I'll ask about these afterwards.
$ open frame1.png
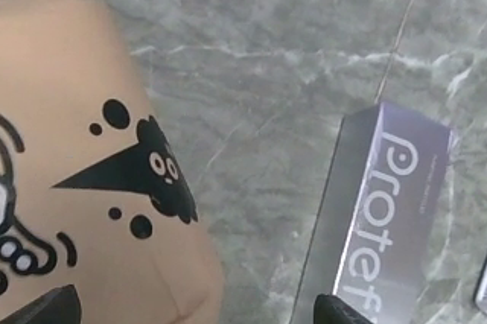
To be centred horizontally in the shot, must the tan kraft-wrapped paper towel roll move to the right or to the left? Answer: right
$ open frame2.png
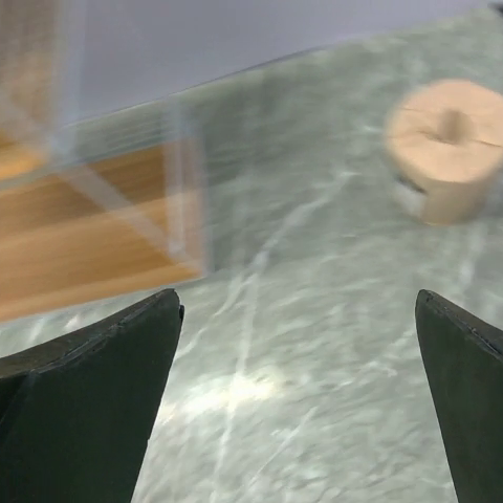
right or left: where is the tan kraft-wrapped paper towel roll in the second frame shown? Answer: right
